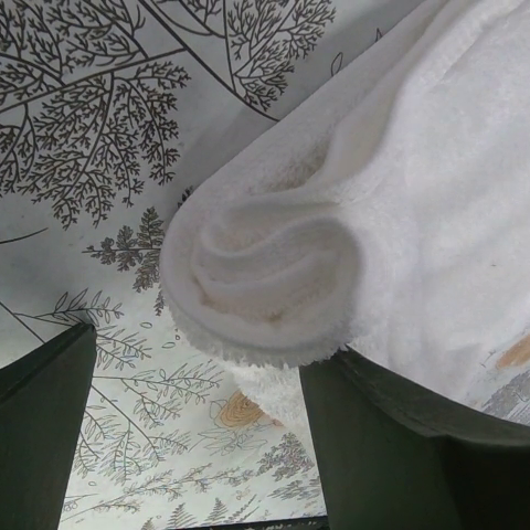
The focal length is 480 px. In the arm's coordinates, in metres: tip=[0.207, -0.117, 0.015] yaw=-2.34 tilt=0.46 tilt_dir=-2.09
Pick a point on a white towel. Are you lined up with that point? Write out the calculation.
White towel: pixel (485, 190)
Going straight down, the gripper lands at: (176, 300)
Gap right in the image ≈ 0.114 m
Gap up in the image ≈ 0.021 m
Image right, in the arm's axes = (cos(yaw), sin(yaw)) = (cos(-2.34), sin(-2.34)) = (-0.696, -0.718)
Image up, in the arm's axes = (-sin(yaw), cos(yaw)) = (0.718, -0.696)
Move = gap right × image right + gap up × image up = 0.114 × (-0.696, -0.718) + 0.021 × (0.718, -0.696) = (-0.064, -0.096) m
Target = tip + move = (0.207, -0.117) + (-0.064, -0.096) = (0.143, -0.213) m
Distance to move = √((-0.064)² + (-0.096)²) = 0.115 m
Lined up (within 0.02 m)? 0.115 ≥ 0.02, so no
